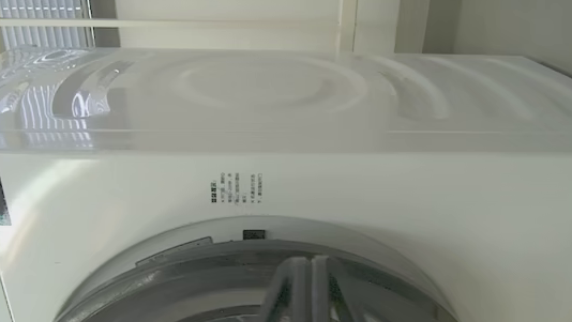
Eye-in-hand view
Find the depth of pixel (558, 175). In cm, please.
About 42.4 cm from the camera.
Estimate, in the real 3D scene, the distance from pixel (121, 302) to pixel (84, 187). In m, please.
Straight line: 0.096 m.
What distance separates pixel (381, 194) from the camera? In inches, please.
Roughly 16.7 in.
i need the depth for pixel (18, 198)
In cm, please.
It's about 42.8 cm away.
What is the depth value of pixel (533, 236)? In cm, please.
Maybe 44.4 cm.
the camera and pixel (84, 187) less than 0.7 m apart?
Yes.
